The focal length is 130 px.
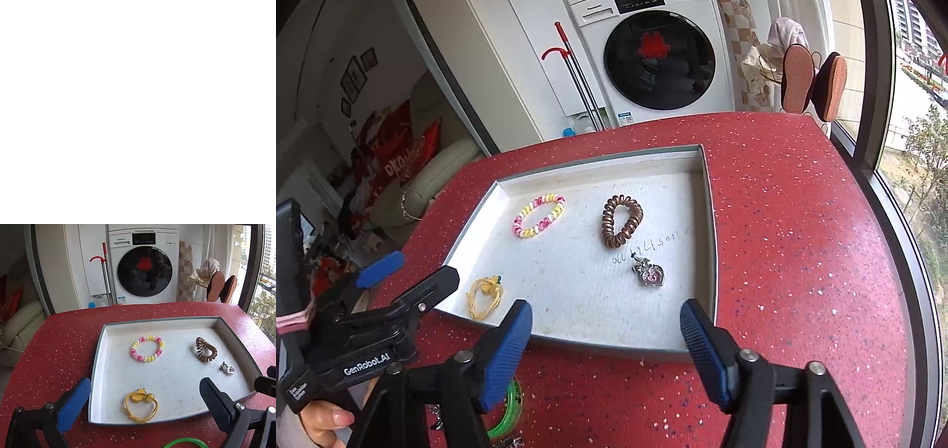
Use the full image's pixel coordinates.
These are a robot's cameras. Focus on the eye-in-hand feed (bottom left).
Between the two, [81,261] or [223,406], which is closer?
[223,406]

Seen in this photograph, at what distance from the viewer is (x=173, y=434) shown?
0.456ft

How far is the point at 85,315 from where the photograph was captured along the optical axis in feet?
1.32

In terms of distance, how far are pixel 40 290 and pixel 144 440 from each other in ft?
3.91

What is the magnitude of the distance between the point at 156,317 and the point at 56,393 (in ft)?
1.01

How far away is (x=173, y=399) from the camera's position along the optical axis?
17.8 centimetres

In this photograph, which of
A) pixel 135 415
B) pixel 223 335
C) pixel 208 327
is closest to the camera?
pixel 135 415

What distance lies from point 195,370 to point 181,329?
0.388 ft

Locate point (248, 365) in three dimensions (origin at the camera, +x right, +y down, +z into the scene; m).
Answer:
(0.218, 0.057, 0.184)

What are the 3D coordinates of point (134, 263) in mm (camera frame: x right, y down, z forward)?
(-32, -630, 1014)

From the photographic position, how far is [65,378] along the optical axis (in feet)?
0.73

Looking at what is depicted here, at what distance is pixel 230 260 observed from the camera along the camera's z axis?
749 mm

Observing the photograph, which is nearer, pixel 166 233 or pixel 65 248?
pixel 65 248

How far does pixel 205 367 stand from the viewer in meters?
0.22

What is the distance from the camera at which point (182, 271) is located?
112.2 cm

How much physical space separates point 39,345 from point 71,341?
0.12m

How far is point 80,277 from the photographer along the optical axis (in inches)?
37.59
